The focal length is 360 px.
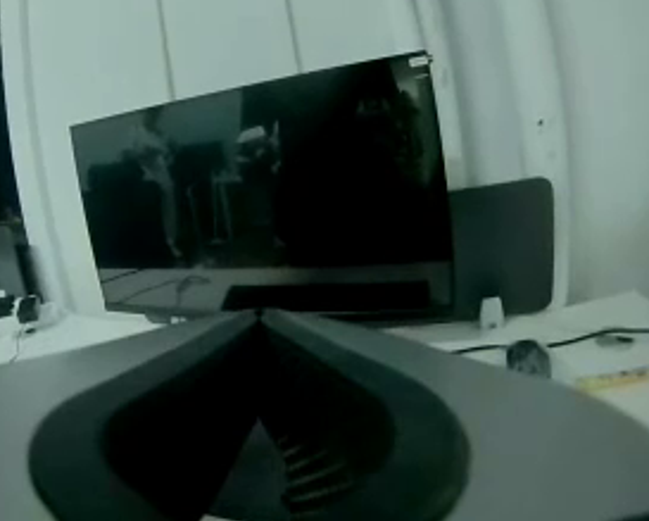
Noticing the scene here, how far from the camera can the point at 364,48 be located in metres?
0.625

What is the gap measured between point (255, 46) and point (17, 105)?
2.455 ft

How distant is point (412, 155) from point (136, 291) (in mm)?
531

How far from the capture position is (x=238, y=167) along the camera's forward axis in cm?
50.9

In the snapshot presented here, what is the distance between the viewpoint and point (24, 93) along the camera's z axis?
72.5cm

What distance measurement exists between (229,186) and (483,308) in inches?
19.06

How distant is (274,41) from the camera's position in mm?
639

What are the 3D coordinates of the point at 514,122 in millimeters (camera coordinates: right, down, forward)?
(370, -238, 623)

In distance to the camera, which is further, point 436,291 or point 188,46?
point 188,46

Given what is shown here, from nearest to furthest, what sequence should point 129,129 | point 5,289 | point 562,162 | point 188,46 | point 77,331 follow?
point 129,129 → point 562,162 → point 188,46 → point 77,331 → point 5,289

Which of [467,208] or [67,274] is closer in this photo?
[467,208]

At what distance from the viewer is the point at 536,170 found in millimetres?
592

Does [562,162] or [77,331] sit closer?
[562,162]

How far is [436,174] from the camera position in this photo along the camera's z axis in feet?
1.543

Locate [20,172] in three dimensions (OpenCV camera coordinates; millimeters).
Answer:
(-881, -198, 811)

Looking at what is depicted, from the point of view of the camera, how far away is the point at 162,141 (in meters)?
0.514

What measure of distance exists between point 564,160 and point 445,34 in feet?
1.025

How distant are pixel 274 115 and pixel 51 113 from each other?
75.7 centimetres

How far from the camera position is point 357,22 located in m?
0.606

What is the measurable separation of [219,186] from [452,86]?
1.476 ft

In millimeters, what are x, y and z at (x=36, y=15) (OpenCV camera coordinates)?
(-814, -638, 651)

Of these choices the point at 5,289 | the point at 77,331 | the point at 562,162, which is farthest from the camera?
the point at 5,289

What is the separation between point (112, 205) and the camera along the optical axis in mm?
576
